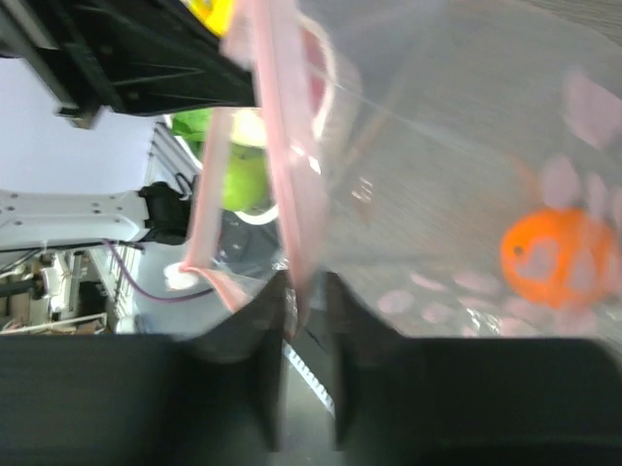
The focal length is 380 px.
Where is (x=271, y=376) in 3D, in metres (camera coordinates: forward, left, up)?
(0.082, 0.009, -0.031)

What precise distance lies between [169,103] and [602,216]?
323mm

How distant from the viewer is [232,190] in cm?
43.4

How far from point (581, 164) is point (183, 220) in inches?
19.95

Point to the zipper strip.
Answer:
(274, 136)

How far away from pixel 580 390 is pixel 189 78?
218mm

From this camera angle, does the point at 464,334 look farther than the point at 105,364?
Yes

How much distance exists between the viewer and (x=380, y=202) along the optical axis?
435mm

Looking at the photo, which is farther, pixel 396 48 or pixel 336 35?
pixel 336 35

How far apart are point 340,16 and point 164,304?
2.248 ft

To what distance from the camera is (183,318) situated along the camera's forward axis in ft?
2.608

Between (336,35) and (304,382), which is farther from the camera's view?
(304,382)

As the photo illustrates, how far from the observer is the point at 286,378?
574 mm

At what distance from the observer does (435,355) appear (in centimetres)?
3.4

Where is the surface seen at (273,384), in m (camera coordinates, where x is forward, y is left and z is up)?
(0.087, 0.009, -0.035)

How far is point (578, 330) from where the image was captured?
308 millimetres

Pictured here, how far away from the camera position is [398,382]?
35 mm

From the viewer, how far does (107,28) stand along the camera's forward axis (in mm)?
179
